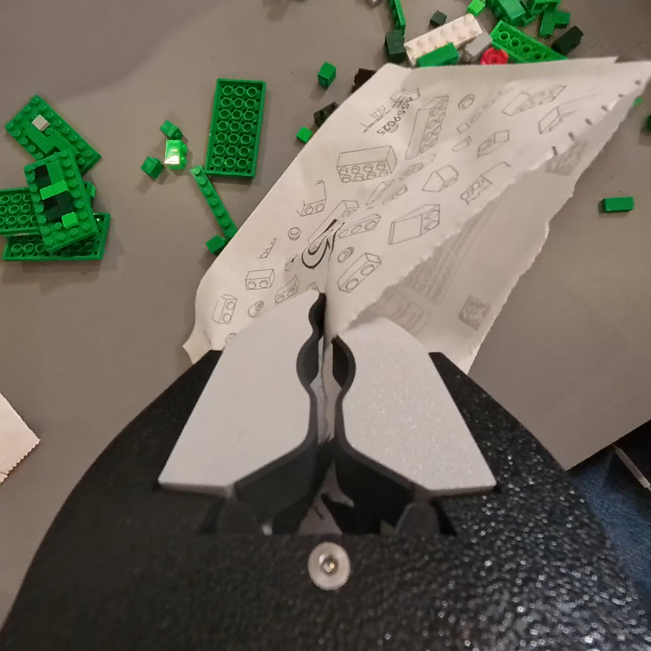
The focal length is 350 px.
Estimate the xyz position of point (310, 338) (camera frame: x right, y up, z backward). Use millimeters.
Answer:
(-4, -4, -100)

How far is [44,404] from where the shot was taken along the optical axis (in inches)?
8.89

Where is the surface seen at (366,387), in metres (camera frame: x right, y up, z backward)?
(0.010, -0.015, -0.085)

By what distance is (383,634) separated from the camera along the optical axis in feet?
0.145

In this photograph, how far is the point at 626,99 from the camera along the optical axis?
0.094m

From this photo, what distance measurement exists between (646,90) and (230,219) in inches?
10.59

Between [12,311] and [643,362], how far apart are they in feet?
1.282

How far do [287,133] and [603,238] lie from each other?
0.673ft

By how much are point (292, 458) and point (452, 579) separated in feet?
0.106

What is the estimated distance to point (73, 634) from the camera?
0.044 metres

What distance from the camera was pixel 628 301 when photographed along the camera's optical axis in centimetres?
20.8

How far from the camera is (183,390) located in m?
0.084

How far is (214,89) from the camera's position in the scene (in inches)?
9.21

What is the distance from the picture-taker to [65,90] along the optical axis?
0.790ft

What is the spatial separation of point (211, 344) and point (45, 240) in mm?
124

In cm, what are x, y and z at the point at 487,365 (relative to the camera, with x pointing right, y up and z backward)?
(9.6, -2.3, -21.1)

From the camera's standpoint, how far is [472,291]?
0.138 m

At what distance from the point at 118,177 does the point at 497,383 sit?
275 mm
